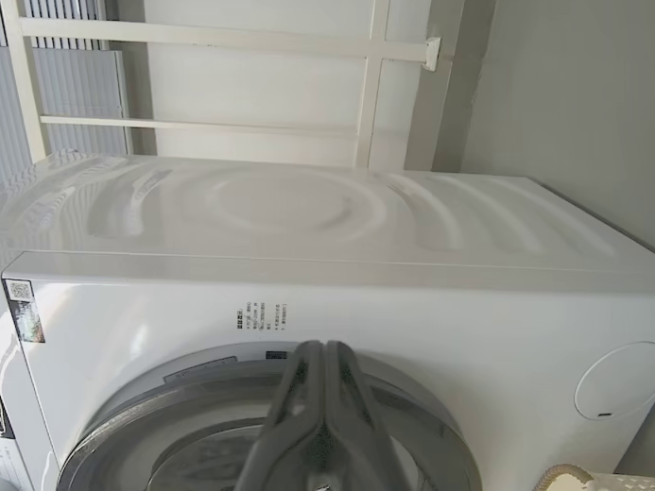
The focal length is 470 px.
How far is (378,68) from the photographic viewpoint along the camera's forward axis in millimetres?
1089

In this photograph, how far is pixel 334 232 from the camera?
493 mm

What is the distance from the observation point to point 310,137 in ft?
3.894

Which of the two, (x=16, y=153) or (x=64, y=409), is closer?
(x=64, y=409)

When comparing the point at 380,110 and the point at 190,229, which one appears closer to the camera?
the point at 190,229

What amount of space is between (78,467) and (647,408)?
22.88 inches

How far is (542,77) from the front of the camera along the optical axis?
0.817m

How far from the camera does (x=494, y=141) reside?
0.981m

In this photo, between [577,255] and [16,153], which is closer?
[577,255]

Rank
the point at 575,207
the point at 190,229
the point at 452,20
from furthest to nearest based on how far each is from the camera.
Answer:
the point at 452,20, the point at 575,207, the point at 190,229

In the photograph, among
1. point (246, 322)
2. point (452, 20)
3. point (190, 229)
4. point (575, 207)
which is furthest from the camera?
point (452, 20)

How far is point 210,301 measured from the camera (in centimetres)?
39.6

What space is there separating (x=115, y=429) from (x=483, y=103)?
972 mm

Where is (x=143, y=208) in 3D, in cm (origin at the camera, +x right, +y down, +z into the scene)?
(-20.7, -4.1, 51.8)

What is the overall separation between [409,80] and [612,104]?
58.4cm

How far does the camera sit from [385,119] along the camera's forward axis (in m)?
1.181

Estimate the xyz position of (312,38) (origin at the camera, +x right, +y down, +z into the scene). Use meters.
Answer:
(-0.033, -0.456, 1.052)

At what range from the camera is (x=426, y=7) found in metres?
1.133

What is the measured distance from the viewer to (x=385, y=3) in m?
1.053

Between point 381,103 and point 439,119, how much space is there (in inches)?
6.91

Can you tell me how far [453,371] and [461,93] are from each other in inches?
29.97

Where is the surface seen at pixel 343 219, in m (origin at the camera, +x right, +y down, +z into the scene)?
(0.019, -0.028, 0.529)

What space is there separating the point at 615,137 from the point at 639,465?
0.416 m
